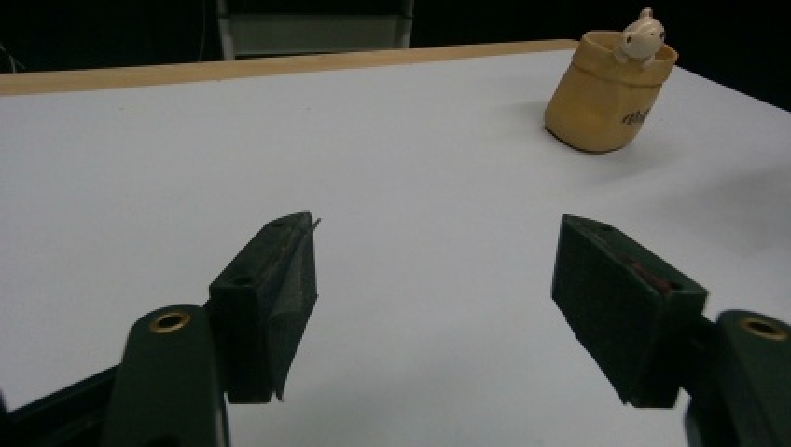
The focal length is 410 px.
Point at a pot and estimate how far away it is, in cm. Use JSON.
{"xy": [605, 99], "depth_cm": 31.0}
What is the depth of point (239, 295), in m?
0.068
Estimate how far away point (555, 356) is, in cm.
18.7
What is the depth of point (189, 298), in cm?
18.5
